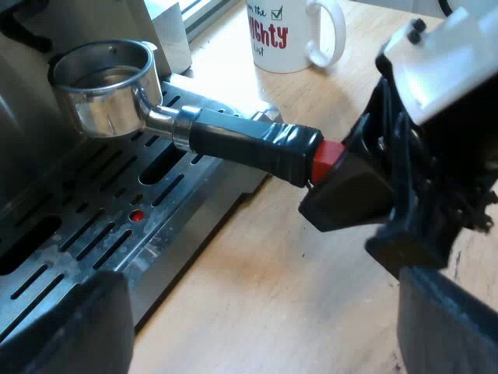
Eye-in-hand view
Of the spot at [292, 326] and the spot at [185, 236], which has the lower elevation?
the spot at [292, 326]

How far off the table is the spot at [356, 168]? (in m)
~0.163 meters

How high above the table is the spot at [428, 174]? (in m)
~0.184 meters

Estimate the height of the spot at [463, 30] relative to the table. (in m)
~0.216 meters

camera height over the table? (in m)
~0.311 meters

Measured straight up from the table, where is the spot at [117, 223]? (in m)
~0.056 meters

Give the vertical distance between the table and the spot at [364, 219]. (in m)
~0.128 meters

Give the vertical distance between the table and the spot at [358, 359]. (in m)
~0.000 meters

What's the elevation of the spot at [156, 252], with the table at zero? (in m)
~0.052 meters

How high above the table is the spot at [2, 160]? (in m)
~0.091 meters

